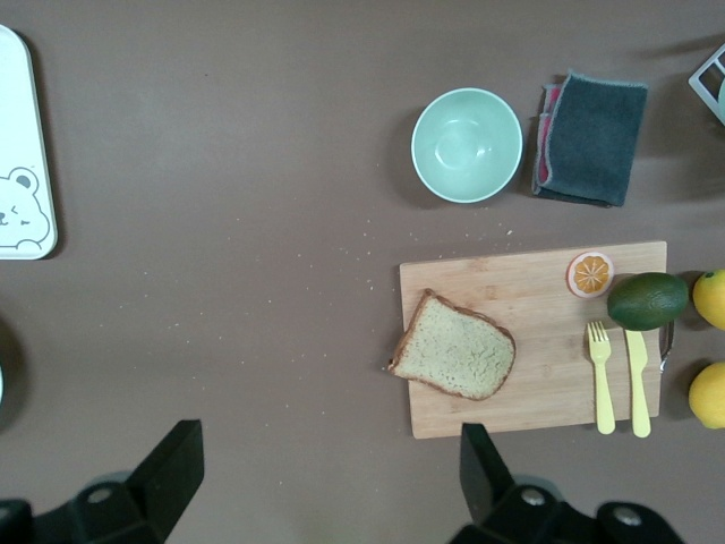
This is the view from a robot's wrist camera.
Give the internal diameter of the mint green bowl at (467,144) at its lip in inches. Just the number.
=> 4.3
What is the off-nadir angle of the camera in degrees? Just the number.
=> 11
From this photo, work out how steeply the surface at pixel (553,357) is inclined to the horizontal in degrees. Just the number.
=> 1
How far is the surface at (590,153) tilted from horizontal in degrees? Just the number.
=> 10
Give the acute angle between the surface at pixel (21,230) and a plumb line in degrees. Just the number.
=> 89
